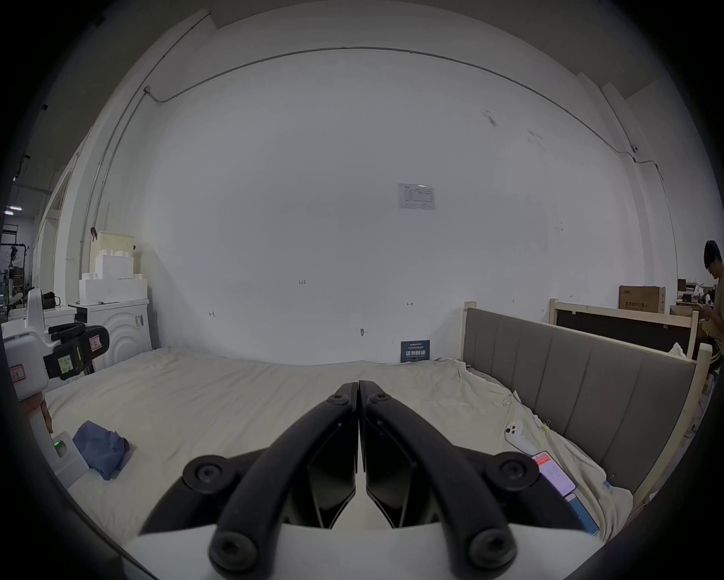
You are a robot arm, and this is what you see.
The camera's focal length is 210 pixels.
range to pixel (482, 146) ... 117.3 cm
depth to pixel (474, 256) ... 119.4 cm
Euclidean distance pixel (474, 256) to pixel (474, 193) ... 42.7 cm
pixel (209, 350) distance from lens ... 116.6 cm
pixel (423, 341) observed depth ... 119.9 cm
